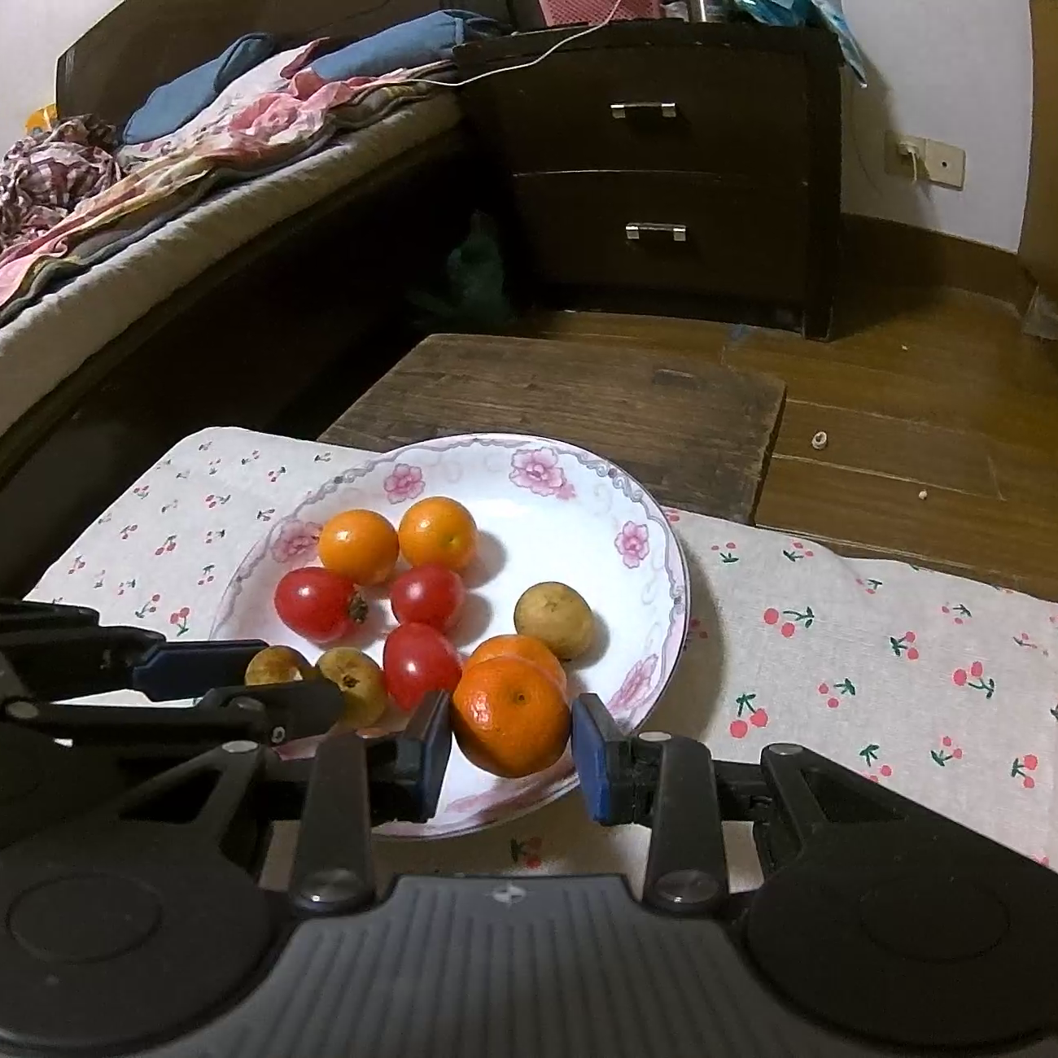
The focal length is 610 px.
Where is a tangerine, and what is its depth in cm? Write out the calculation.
Pixel: (509, 714)
Endpoints: (490, 659), (529, 774)
Apparent size = √((529 - 490)² + (774 - 659)²) = 121 px
True size ≈ 3.0 cm
Depth = focal length · true size / apparent size = 610 · 3.0 / 121 = 15.1 cm
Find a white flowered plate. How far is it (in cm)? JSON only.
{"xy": [558, 512], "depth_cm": 26.3}
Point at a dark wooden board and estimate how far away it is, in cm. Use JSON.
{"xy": [689, 424], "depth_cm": 33.1}
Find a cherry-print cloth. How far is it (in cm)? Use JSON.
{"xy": [988, 703], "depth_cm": 17.0}
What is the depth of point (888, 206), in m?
0.872
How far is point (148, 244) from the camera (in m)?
0.391
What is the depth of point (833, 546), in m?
0.573
